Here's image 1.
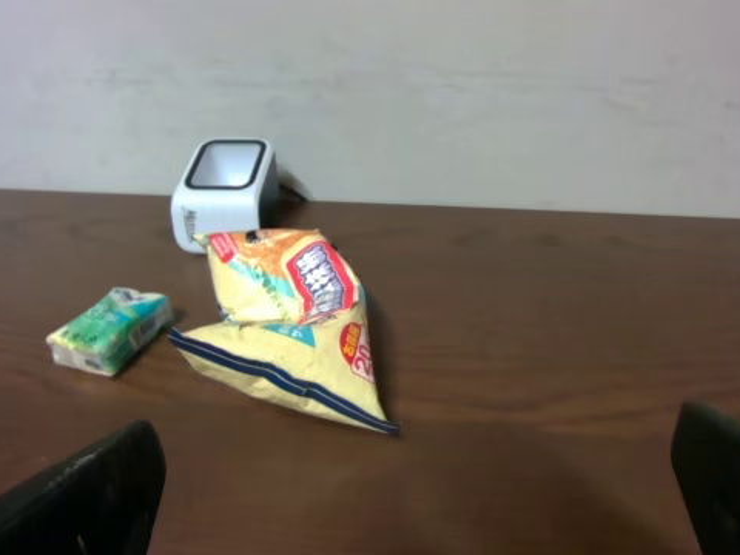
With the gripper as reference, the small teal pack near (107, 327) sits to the left.
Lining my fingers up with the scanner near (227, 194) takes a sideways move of 18 centimeters left.
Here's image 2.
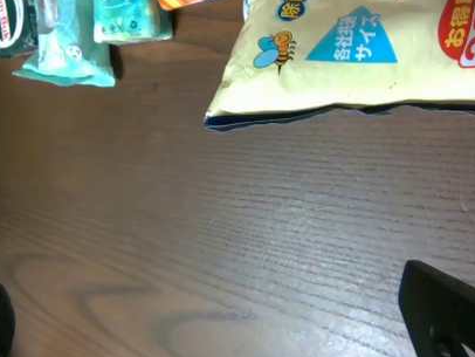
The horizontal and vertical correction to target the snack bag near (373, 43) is 7 centimeters right and 5 centimeters up.
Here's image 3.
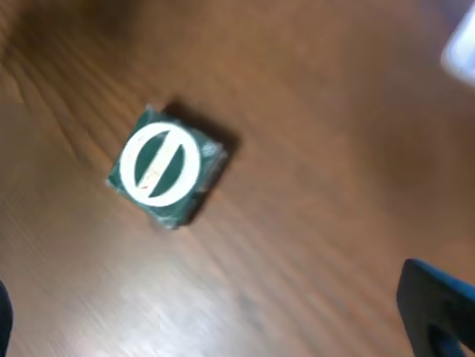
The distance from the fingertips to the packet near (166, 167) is 16 centimeters.
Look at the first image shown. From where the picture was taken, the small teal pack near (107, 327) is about 35 centimeters away.
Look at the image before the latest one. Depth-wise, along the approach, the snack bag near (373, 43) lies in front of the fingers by 8 centimeters.
